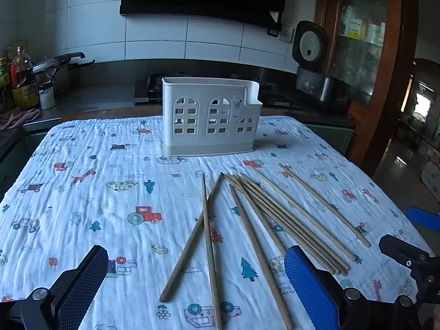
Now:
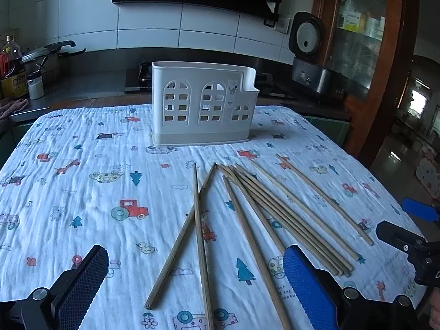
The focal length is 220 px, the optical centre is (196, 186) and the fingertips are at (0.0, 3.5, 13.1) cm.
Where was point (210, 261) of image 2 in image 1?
[218, 260]
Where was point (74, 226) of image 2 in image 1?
[93, 230]
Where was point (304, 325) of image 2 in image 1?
[303, 319]
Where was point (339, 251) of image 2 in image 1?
[336, 252]
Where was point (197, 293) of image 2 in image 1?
[206, 288]
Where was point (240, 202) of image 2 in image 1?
[244, 208]
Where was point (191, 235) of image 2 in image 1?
[200, 237]
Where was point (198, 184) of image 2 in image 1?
[206, 192]
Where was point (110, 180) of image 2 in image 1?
[126, 189]
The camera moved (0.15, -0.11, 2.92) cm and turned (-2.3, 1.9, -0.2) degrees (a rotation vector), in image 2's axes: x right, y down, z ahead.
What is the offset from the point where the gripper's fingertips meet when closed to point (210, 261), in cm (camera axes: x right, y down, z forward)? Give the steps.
Same point in image 1: (218, 260)
Lens distortion: too large to triangulate
Estimated depth ≈ 21.8 cm
Right of the camera ≈ 1.5 cm
Down from the camera ≈ 7.8 cm
Offset = (right, down, depth) - fingertips = (1.5, 7.8, 21.8) - (0.0, 3.5, 13.1) = (1.5, 4.3, 8.7) cm
Is that point where the fingertips would close? no
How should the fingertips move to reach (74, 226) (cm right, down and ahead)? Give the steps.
Same point in image 1: (93, 230)
Lens distortion: too large to triangulate
Estimated depth ≈ 22.9 cm
Right of the camera ≈ -14.5 cm
Down from the camera ≈ 4.9 cm
Offset = (right, down, depth) - fingertips = (-14.5, 4.9, 22.9) - (0.0, 3.5, 13.1) = (-14.5, 1.4, 9.8) cm
Is that point where the fingertips would close? no
